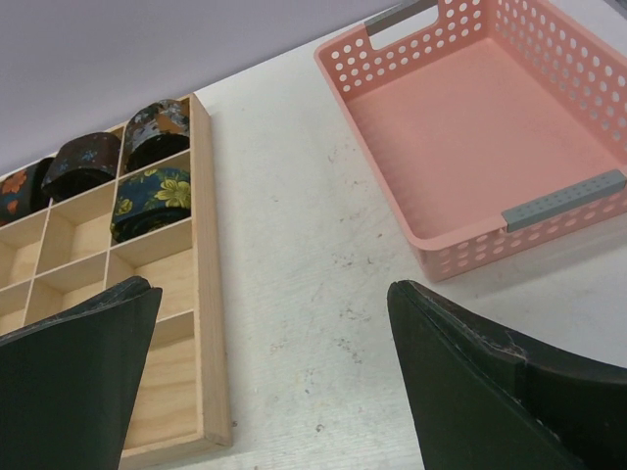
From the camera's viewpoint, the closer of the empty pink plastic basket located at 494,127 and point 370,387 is point 370,387.
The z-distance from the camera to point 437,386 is 109 mm.
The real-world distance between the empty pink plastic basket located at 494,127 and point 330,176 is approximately 174 mm.
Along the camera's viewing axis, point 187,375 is 404 mm out.
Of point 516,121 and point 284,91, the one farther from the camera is point 284,91.
